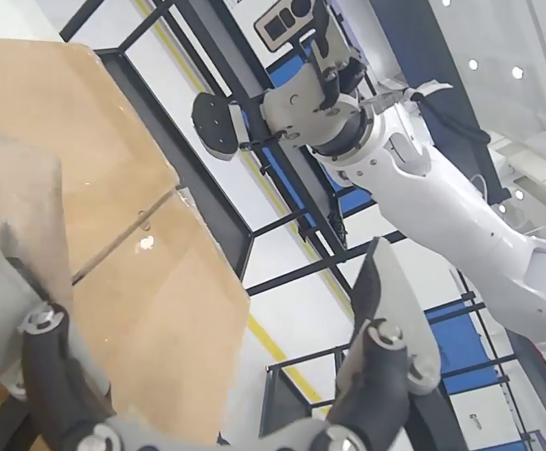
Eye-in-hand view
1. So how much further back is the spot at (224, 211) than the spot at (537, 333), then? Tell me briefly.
The gap is 75.5 centimetres.
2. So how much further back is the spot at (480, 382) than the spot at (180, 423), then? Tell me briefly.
The gap is 359.1 centimetres.
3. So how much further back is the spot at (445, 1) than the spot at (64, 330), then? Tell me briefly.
The gap is 449.6 centimetres.
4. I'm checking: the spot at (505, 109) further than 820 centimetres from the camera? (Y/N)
N
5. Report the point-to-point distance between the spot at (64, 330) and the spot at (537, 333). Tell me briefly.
51.5 centimetres or so.
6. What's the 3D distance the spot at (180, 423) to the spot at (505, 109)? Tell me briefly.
Around 627.4 centimetres, point to point.
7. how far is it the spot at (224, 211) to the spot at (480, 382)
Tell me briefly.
About 392.1 centimetres apart.
